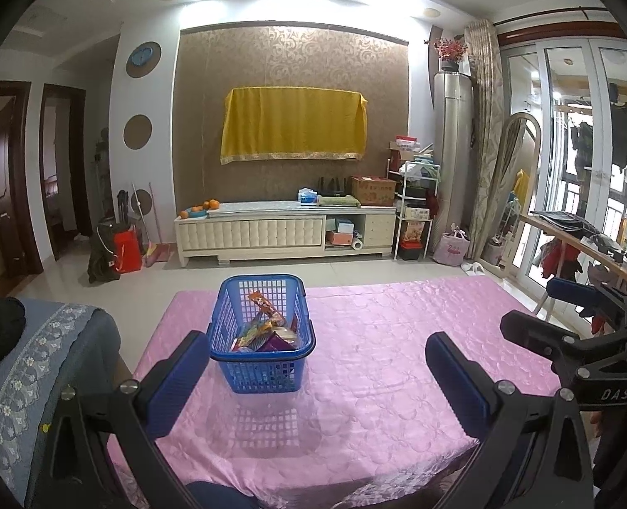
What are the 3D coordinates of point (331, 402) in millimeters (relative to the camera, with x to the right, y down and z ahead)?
(31, 264, 399)

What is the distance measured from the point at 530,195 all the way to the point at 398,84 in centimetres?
147.0

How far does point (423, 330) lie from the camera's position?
0.590 meters

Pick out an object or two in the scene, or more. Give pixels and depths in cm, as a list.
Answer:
- pink-covered bench (375, 394): 41.3 cm
- cream cabinet (283, 232): 183.9 cm
- yellow cloth (294, 124): 179.3 cm

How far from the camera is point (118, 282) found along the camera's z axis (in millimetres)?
1506

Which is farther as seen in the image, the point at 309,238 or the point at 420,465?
the point at 309,238

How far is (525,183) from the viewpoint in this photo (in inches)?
90.96

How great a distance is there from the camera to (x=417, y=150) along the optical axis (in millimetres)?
1942

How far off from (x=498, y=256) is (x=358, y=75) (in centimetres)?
213.8

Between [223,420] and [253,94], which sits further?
[253,94]

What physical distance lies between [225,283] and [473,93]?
2433mm

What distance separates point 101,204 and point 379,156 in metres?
3.373

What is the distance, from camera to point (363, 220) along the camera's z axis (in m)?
1.930

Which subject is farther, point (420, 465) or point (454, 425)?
point (454, 425)

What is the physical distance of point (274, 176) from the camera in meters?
2.003

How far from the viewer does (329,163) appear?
2.028 metres

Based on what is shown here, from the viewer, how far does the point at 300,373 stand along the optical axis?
40.1 centimetres

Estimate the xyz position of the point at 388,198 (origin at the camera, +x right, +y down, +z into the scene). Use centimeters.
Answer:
(59.3, -44.8, 193.6)
